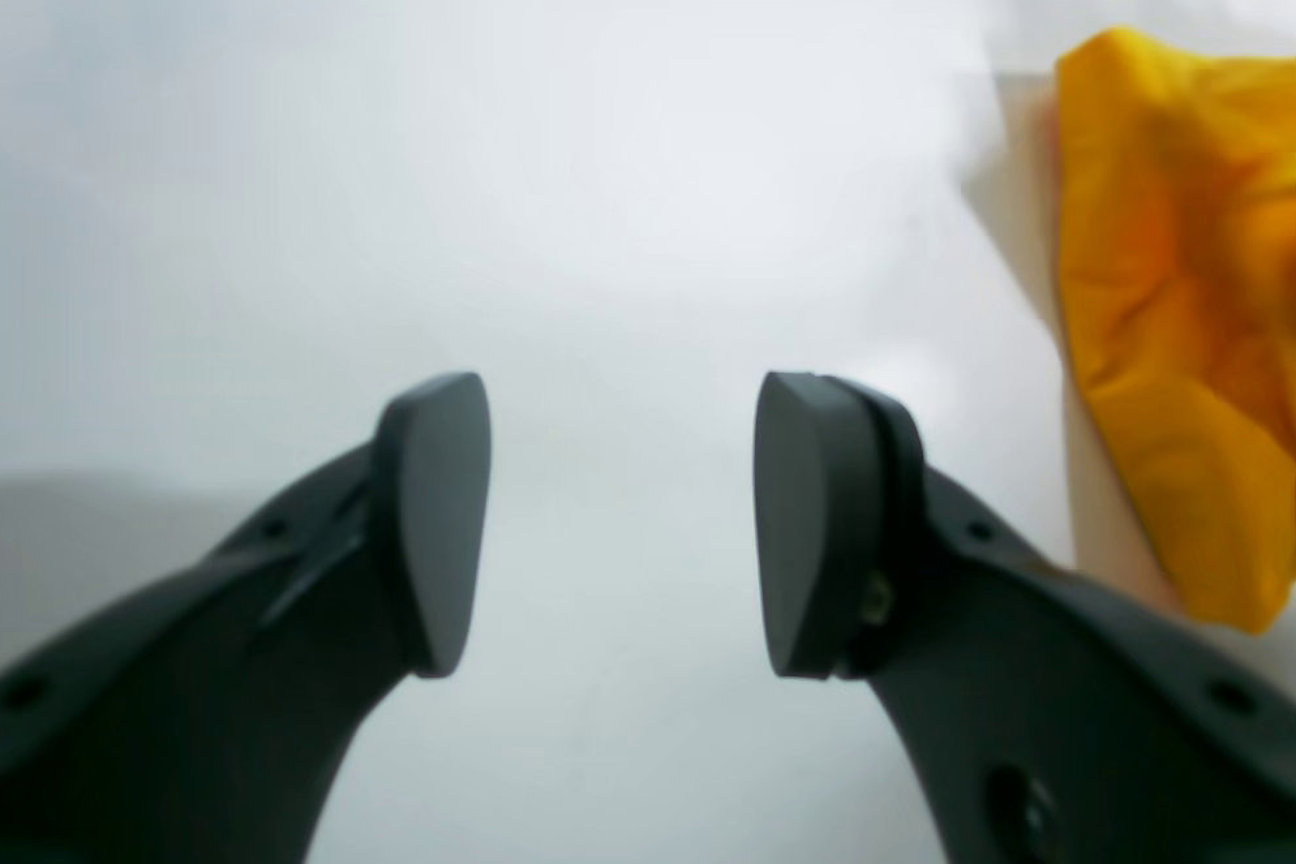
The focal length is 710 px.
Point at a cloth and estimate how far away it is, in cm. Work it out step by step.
Pixel: (1261, 257)
Edges: (1258, 59), (1258, 631)
Size in the image = 631 − 59 = 572 px
Physical size ≈ 17.1 cm
Distance from the camera = focal length × physical size ÷ size in the image = 710 × 17.1 ÷ 572 = 21.2 cm
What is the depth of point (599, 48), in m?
0.179
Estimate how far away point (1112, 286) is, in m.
0.209
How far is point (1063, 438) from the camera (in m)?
0.212
